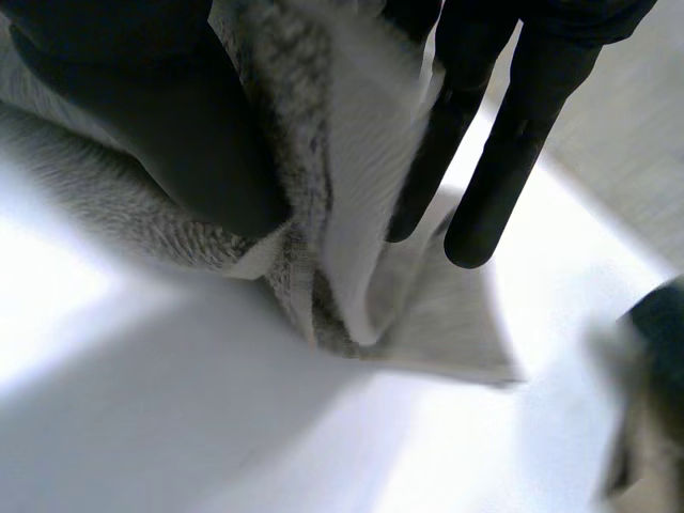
What's the as-the-crow-flies distance from the surface at (560, 250) to the surface at (546, 331)? I need it in cm. Reply in plain English.
13.0 centimeters
What's the as-the-crow-flies distance from the surface at (588, 249) to the surface at (558, 491)? I need it in cm. Reply in plain English.
28.8 centimeters
What's the as-the-crow-flies distance from the surface at (638, 440) to the surface at (134, 436)? I need it in cm. Reply in plain English.
24.0 centimeters
Estimate the camera's range to the surface at (560, 250). I need it in cm. Reply in plain English.
Somewhere near 37.5 centimeters.
Along the viewing direction, how far away is the surface at (659, 47)? I need it in cm. Reply in plain English.
I'd estimate 45.4 centimeters.
